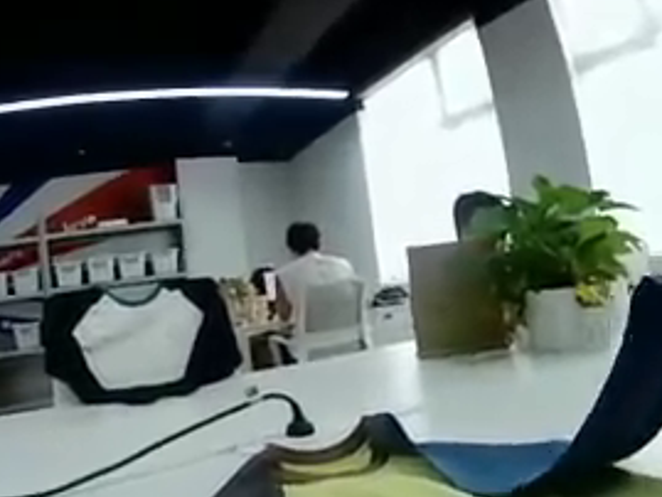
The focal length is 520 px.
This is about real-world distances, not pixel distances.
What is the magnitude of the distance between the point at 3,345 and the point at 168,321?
415.6 cm

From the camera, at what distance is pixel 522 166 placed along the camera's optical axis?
3071mm

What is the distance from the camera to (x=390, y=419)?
0.497m

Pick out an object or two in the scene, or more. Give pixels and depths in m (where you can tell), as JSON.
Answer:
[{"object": "blue sleeve", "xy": [626, 385], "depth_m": 0.310}, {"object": "black cable", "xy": [99, 473]}, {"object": "potted plant", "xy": [552, 249], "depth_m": 0.978}]

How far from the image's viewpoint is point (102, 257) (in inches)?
191.33

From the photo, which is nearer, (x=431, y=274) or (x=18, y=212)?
(x=431, y=274)

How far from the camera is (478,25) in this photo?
10.601 feet

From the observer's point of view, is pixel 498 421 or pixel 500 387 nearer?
pixel 498 421

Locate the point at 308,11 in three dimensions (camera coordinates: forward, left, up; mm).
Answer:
(3262, 124, 1627)

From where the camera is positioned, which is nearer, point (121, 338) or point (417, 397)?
point (417, 397)

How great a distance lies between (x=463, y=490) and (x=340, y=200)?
486.7 cm

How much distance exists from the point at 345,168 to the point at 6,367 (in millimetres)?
3891

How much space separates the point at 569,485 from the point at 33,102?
4.169 m

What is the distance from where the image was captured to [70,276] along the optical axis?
4680mm

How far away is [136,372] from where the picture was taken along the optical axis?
1.114m

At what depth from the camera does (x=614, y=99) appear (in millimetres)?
2457

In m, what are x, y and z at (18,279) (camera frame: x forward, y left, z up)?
(4.488, 3.108, -0.213)

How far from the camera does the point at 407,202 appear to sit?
4305 mm
